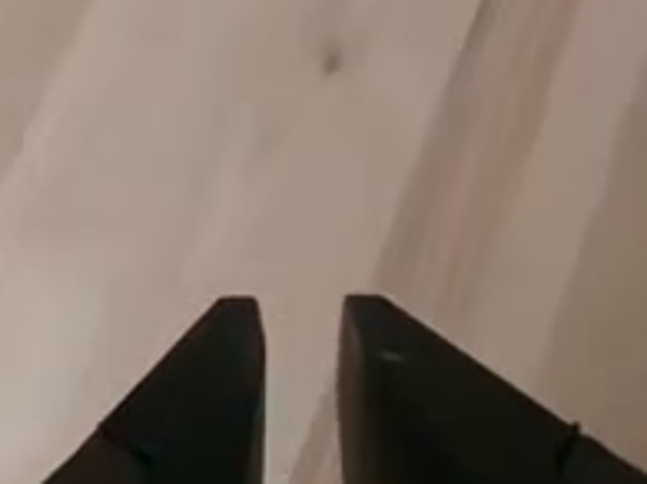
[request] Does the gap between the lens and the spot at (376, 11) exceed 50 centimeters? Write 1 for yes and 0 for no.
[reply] 0
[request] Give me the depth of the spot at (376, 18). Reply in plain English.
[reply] The camera is separated from the spot at (376, 18) by 28.5 centimeters.
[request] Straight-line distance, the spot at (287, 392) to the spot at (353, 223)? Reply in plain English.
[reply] The distance separating the spot at (287, 392) and the spot at (353, 223) is roughly 4.5 centimeters.
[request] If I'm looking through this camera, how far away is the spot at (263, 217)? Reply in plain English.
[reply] The distance from the camera to the spot at (263, 217) is 26.9 centimeters.
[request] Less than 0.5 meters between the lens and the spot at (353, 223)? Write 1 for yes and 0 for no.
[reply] 1
